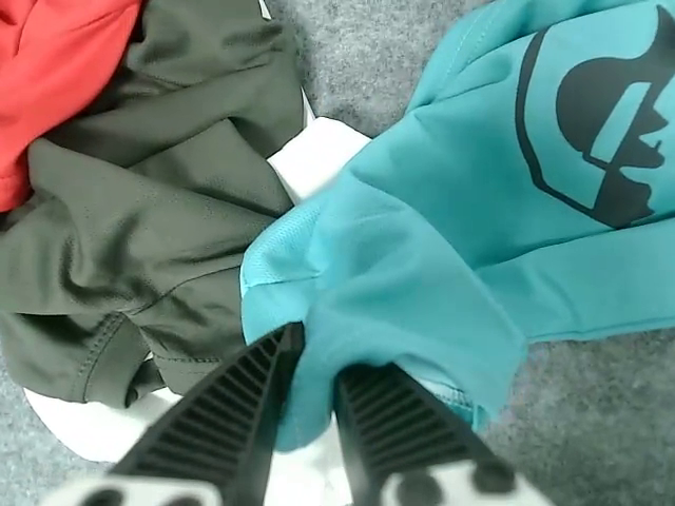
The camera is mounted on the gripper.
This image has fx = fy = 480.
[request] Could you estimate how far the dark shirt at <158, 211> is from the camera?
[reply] 18.5 centimetres
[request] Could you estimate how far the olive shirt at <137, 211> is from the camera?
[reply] 18.3 centimetres
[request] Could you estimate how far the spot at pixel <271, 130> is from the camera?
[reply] 21.7 centimetres
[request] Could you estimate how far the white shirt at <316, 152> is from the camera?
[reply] 20.7 centimetres
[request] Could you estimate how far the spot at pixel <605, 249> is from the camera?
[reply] 18.4 centimetres
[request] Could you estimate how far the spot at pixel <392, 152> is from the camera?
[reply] 18.0 centimetres
